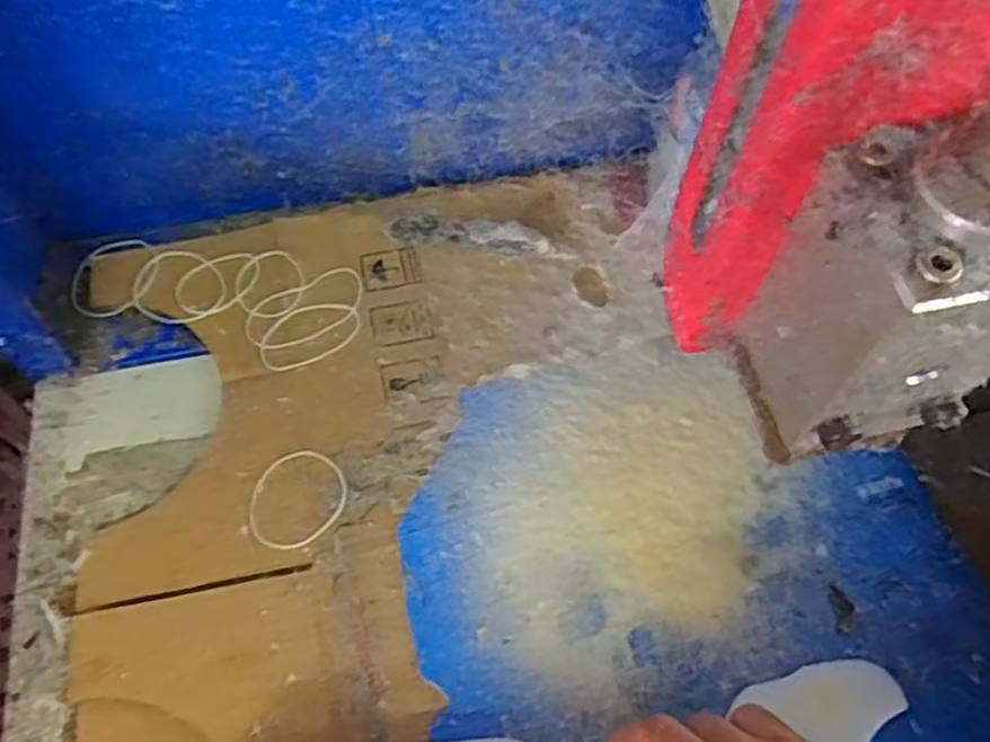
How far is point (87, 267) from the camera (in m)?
0.50
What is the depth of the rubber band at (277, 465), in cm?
43.0
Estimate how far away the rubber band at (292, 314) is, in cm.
48.2
